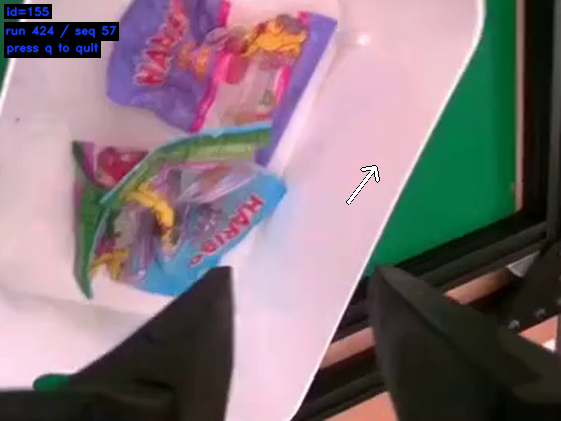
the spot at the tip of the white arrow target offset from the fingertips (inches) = right: 1.4, up: 0.2 and forward: 3.5
